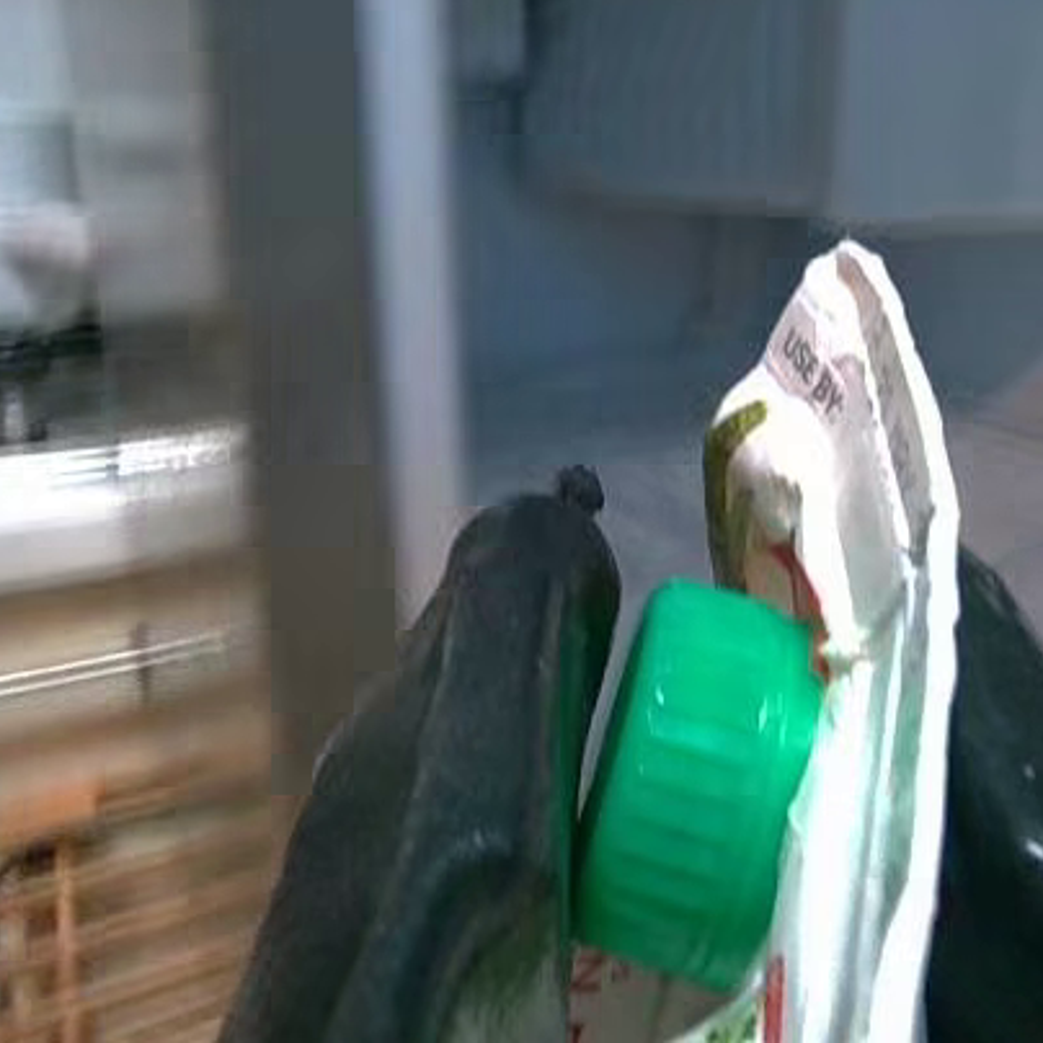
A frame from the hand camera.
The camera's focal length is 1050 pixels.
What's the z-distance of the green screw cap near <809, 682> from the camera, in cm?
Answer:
7.7 cm
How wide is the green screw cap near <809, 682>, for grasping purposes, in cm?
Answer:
1.4 cm
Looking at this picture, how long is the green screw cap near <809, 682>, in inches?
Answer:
1.1 in
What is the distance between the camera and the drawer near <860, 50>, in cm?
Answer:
31.8 cm
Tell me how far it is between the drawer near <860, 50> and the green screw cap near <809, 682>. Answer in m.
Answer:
0.284 m
